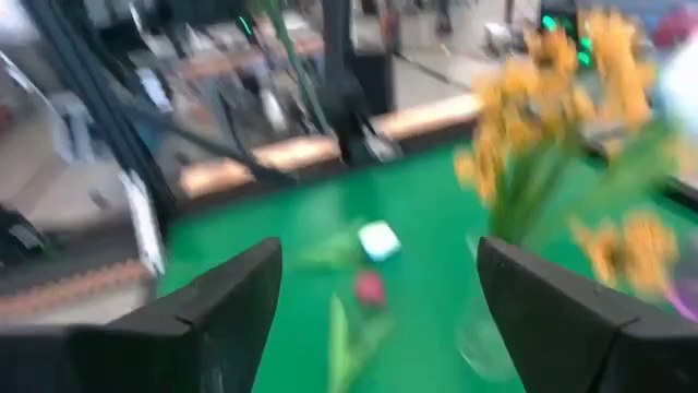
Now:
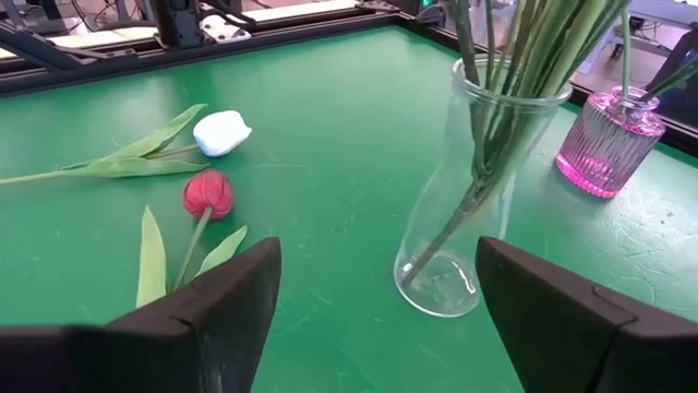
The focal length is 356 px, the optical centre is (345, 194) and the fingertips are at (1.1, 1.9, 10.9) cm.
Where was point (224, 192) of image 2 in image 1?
[380, 292]
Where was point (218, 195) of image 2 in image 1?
[377, 294]
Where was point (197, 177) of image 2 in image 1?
[365, 281]
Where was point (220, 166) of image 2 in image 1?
[377, 269]
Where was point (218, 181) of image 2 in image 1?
[377, 283]
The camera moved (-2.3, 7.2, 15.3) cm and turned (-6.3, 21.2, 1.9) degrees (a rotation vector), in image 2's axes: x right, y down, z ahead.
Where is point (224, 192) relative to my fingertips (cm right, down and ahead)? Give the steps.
Match in image 1: (380, 292)
Lens distortion: small
Without the rotation = (380, 292) rotated by (6.3, -21.2, -1.9) degrees = (249, 254)
Parallax in y = 254 - 192 = 62 px
Pixels from centre = 254 - 194 = 60 px
Depth = (focal length * move down - pixels from centre * move ahead) / parallax = (356 * 7.2 - 60 * 15.3) / 62 = (2563.2 - 918) / 62 = 1645.2 / 62 = 26.5 cm
Right of the camera = (x - centre x) * depth / focal length = (224 - 345) * 26.5 / 356 = -9.0 cm
Down from the camera = (y - centre y) * depth / focal length = (192 - 194) * 26.5 / 356 = -0.1 cm
Offset = (right, down, depth) - fingertips = (-9.0, -0.1, 26.5) - (1.1, 1.9, 10.9) = (-10.1, -2.0, 15.6) cm
Between the fingers? no
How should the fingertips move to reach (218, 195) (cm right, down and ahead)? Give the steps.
Match in image 1: (377, 294)
Lens distortion: small
Without the rotation = (377, 294) rotated by (6.3, -21.2, -1.9) degrees = (246, 256)
Parallax in y = 256 - 195 = 61 px
Pixels from centre = 256 - 194 = 62 px
Depth = (focal length * move down - pixels from centre * move ahead) / parallax = (356 * 7.2 - 62 * 15.3) / 61 = (2563.2 - 948.6) / 61 = 1614.6 / 61 = 26.5 cm
Right of the camera = (x - centre x) * depth / focal length = (218 - 345) * 26.5 / 356 = -9.5 cm
Down from the camera = (y - centre y) * depth / focal length = (195 - 194) * 26.5 / 356 = 0.1 cm
Offset = (right, down, depth) - fingertips = (-9.5, 0.1, 26.5) - (1.1, 1.9, 10.9) = (-10.6, -1.8, 15.6) cm
Between the fingers? no
